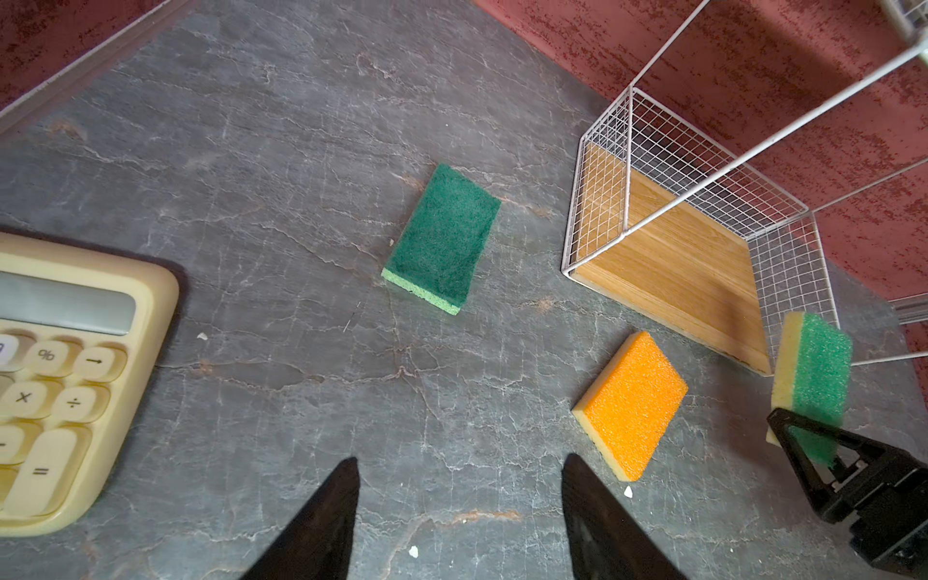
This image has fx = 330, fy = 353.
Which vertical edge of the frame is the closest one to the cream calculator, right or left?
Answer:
Left.
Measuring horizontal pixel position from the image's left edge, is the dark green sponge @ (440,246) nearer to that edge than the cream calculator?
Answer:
No.
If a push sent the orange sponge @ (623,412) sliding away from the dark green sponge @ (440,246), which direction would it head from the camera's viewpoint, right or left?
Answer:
Right.
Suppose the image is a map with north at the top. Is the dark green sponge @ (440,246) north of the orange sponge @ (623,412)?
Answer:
Yes.
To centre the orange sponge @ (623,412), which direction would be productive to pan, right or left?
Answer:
Right.
